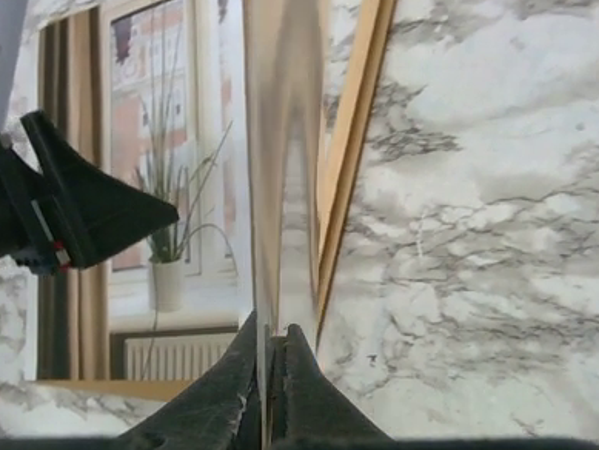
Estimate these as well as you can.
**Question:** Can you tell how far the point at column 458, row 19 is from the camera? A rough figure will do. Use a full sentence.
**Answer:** The point at column 458, row 19 lies at roughly 46 centimeters from the camera.

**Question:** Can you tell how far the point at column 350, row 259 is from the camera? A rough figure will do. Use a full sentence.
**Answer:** The point at column 350, row 259 lies at roughly 48 centimeters from the camera.

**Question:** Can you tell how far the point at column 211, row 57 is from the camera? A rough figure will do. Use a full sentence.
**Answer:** The point at column 211, row 57 lies at roughly 57 centimeters from the camera.

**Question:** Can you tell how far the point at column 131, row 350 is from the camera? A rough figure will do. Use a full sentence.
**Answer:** The point at column 131, row 350 lies at roughly 57 centimeters from the camera.

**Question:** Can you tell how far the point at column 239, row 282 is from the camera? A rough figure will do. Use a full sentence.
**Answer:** The point at column 239, row 282 lies at roughly 52 centimeters from the camera.

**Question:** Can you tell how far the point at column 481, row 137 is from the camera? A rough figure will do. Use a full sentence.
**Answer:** The point at column 481, row 137 lies at roughly 44 centimeters from the camera.

